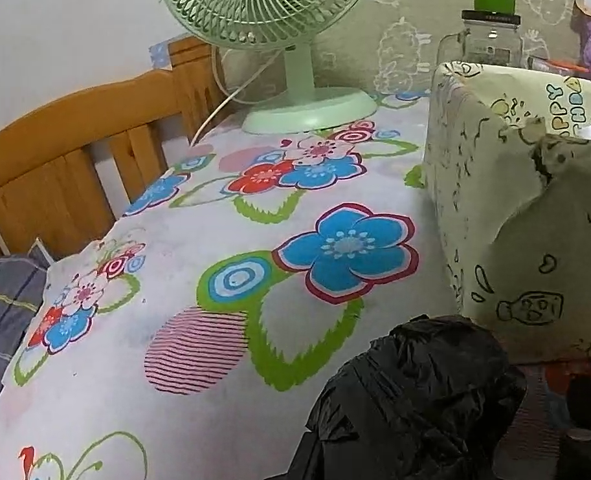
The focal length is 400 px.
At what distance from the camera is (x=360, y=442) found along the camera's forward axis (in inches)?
3.42

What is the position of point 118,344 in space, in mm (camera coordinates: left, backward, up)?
(101, -204, -51)

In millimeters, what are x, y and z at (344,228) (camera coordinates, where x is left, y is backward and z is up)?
(-31, -253, 8)

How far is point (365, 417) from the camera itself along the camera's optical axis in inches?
3.55

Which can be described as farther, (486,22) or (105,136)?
(105,136)

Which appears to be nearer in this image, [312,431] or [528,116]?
[312,431]

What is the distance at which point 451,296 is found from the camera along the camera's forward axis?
0.599 feet

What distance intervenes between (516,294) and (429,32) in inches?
21.54

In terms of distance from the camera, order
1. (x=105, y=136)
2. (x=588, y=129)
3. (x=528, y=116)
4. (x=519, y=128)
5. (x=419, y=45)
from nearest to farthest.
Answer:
(x=519, y=128)
(x=588, y=129)
(x=528, y=116)
(x=419, y=45)
(x=105, y=136)

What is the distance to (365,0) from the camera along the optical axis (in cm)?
51.9

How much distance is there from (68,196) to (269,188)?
2.031 feet

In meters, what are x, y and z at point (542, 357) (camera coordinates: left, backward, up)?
(-0.096, -0.128, -0.043)

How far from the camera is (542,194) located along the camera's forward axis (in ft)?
0.30

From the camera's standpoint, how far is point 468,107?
129mm

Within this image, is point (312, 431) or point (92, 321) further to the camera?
point (92, 321)

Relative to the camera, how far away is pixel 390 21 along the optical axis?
0.53 metres

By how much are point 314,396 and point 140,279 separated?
15.8 centimetres

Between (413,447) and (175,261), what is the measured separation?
8.46 inches

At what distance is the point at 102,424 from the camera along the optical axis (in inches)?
6.26

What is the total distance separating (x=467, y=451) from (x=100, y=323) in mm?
220

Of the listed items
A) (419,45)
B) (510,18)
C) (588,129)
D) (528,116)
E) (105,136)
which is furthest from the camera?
(105,136)

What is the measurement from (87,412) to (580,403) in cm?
21.3

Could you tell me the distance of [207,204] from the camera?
0.33 meters
